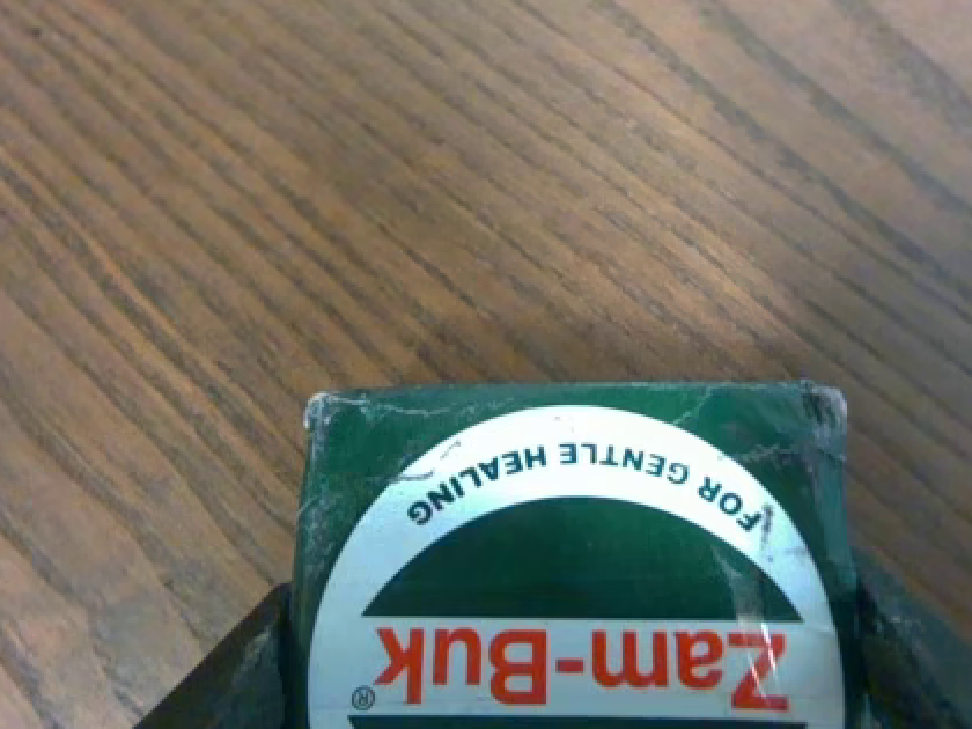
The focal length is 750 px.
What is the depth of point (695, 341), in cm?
11.7
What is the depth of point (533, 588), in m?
0.077
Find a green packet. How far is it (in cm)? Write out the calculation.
Location: (575, 602)
Opposite edges: (295, 584), (855, 584)
Apparent span = 855 − 295 = 560 px
True span ≈ 5.8 cm
Depth = focal length × true span / apparent span = 750 × 5.8 / 560 = 7.8 cm
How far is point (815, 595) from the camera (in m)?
0.077
